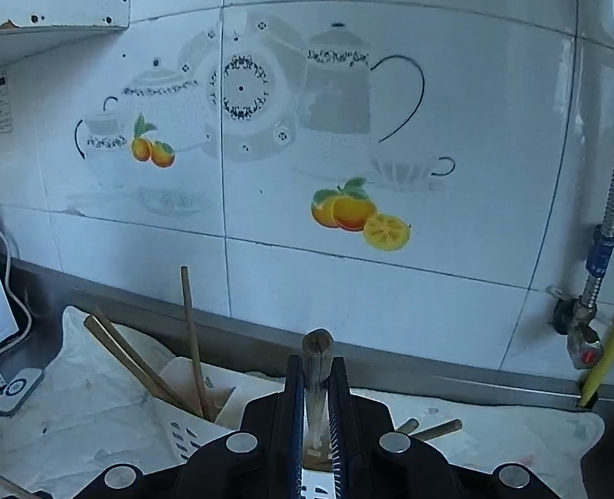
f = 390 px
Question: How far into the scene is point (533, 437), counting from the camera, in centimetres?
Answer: It's roughly 37.2 cm from the lens.

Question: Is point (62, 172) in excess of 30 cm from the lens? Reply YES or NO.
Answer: YES

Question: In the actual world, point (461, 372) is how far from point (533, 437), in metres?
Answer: ~0.134 m

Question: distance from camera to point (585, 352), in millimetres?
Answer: Close to 278 mm.

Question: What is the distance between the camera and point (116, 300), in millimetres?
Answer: Roughly 511 mm from the viewpoint.

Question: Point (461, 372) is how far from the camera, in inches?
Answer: Roughly 15.7 in from the viewpoint.

